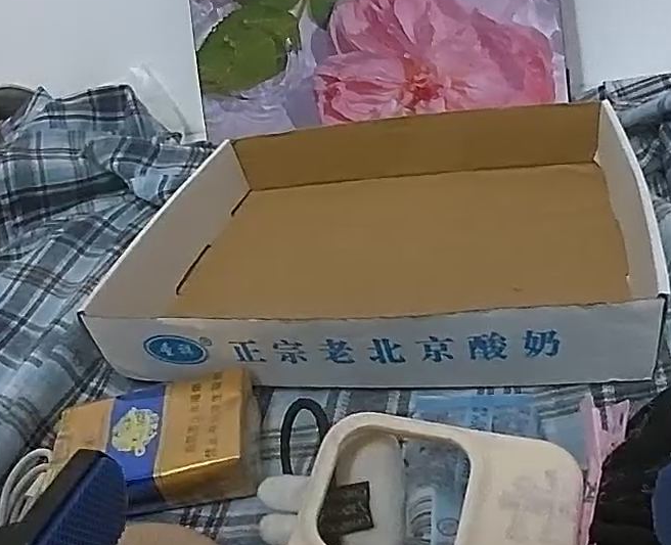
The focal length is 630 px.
> How much farther into the scene does the surface at 601,64 lie than the surface at 158,312?
6.2 inches
> Give the depth of the surface at 112,298 relative to the camera.
11.3 inches
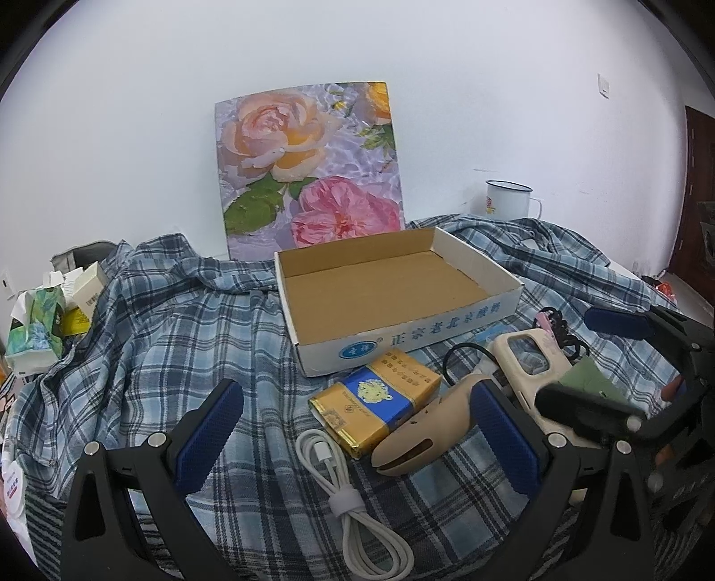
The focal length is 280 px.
> How much farther into the scene does the surface at 375,121 lie than the surface at 412,395?
8.2 inches
> Give the depth of the surface at 516,195 relative to the camera.
17.9 inches
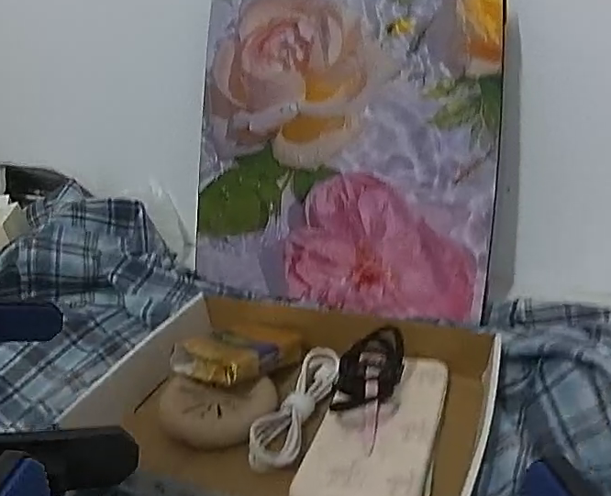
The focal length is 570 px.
> Give the depth of the surface at 455,259 relative to the camera.
17.4 inches
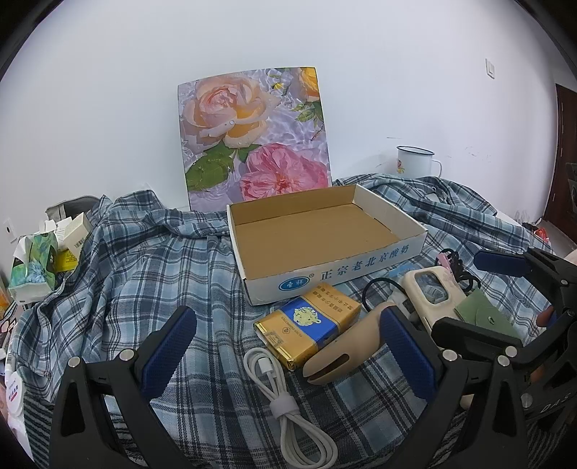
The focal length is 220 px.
> Give the depth of the surface at 241,425 relative to the camera.
4.4 inches
